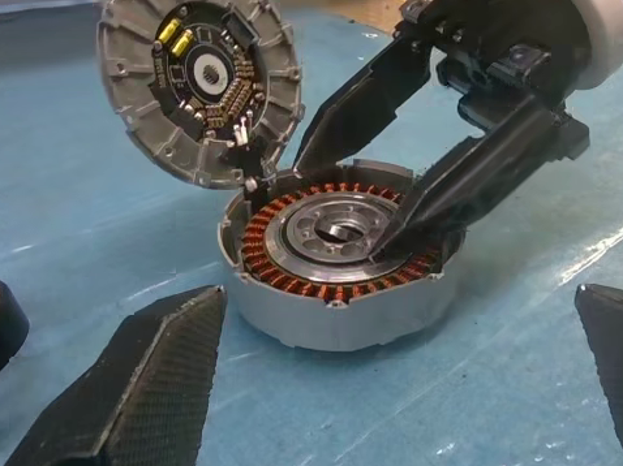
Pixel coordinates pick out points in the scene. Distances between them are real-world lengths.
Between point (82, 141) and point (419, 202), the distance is 24.8 cm.
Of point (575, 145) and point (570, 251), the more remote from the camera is point (570, 251).
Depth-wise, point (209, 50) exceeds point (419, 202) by 2.7 cm.
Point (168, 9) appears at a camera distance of 19.2 cm.
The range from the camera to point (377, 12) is 58.3 cm.
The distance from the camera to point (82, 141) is 34.0 cm.
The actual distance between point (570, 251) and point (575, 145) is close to 7.0 cm.
